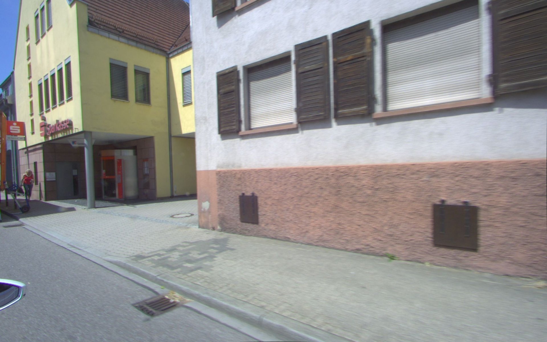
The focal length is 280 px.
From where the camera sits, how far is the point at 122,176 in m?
14.0

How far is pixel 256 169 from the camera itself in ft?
19.3

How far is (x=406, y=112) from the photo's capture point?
4124mm

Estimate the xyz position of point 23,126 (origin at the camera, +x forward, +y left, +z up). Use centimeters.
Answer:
(1682, 1505, 287)

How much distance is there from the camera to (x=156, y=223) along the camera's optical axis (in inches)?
320

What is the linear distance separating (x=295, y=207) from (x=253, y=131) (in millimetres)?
1791

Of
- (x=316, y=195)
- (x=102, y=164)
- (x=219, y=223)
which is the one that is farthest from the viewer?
(x=102, y=164)

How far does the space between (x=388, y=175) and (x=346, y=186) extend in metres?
0.70

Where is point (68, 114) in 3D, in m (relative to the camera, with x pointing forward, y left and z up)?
(12.38, 9.08, 2.63)

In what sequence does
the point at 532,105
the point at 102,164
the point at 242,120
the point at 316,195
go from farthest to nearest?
the point at 102,164 > the point at 242,120 > the point at 316,195 > the point at 532,105

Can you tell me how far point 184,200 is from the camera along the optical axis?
13536 millimetres

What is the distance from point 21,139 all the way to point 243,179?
18.0 metres

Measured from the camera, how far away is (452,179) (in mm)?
3801

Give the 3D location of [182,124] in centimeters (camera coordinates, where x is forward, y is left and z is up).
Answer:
(1393, 454, 249)

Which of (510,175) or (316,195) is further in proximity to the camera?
(316,195)

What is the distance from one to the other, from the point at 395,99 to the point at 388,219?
1816 mm

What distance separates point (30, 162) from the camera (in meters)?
16.8

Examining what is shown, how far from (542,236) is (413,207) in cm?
140

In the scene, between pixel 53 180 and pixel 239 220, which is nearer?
pixel 239 220

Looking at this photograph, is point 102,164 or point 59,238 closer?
point 59,238

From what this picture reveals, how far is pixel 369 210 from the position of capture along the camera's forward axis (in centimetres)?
450

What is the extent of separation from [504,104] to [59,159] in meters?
19.0

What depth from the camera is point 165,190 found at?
14155 mm
